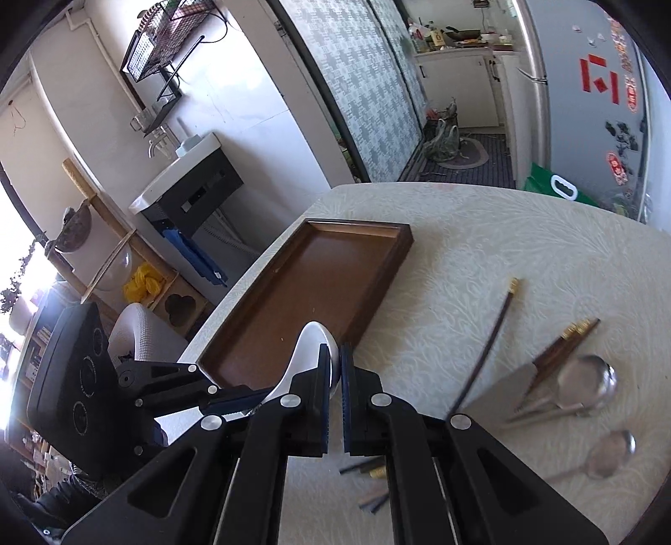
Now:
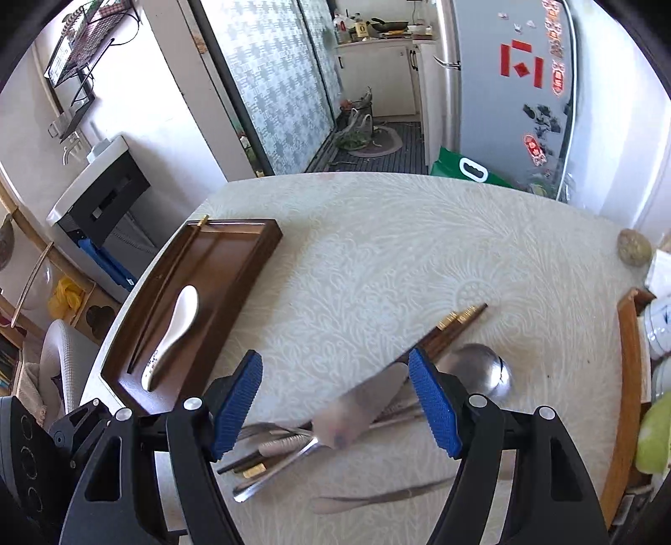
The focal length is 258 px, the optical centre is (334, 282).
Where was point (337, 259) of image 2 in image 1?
[471, 268]
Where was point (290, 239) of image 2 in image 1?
[422, 245]
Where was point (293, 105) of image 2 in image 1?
[384, 113]
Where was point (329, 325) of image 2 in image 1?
[469, 329]
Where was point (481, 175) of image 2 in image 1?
[571, 193]
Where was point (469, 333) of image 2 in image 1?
[585, 344]
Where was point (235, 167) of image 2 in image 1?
[335, 171]
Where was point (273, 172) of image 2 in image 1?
[369, 179]
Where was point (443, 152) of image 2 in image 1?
[535, 168]
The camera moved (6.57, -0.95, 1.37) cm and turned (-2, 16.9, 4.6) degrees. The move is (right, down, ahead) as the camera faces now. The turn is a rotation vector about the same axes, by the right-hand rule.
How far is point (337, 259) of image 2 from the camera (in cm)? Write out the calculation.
In image 1: (471, 268)
Lens distortion: too large to triangulate
Depth by eye ≈ 27.6 cm
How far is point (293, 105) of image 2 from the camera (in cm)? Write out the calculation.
In image 1: (384, 113)
Lens distortion: too large to triangulate
Depth by eye ≈ 105.1 cm
